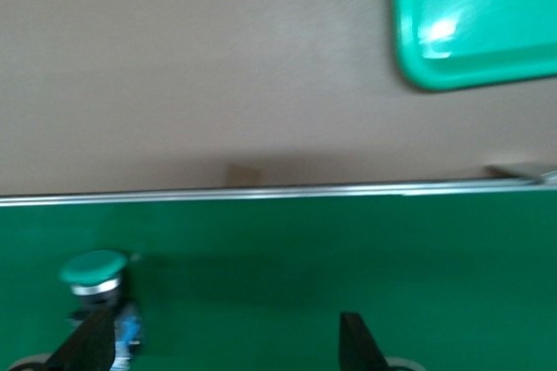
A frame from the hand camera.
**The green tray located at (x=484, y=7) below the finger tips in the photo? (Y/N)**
N

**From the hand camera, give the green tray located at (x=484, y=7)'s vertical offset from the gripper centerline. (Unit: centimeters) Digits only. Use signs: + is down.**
-17.0

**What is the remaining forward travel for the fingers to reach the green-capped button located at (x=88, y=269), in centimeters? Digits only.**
7.2

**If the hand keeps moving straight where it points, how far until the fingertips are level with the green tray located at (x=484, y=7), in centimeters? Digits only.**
12.3

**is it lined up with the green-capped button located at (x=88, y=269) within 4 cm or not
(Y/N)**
N

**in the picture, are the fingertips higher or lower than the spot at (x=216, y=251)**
lower

